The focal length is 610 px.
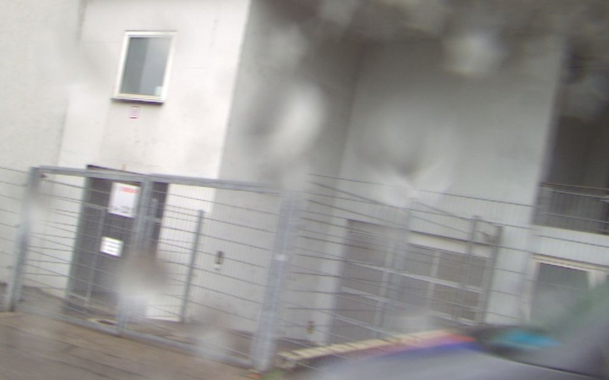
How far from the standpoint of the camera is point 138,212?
7.71m

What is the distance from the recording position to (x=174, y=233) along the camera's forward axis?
475 inches

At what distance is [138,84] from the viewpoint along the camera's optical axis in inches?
514

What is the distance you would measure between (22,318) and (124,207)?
212 cm

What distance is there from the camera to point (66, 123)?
13.9 m

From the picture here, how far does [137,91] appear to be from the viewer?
13.1 metres

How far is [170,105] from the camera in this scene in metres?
12.6

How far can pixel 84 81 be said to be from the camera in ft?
45.3

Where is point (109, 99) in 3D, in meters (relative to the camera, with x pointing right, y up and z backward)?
(-4.39, 1.94, -13.43)

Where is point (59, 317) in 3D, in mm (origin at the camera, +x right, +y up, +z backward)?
(-3406, -1693, -8035)

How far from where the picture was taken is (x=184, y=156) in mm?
12262

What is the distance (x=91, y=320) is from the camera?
819cm

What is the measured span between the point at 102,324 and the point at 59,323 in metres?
0.62

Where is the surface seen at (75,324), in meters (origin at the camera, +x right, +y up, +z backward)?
(-3.18, -1.79, -8.03)

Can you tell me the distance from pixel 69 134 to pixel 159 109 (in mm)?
2696
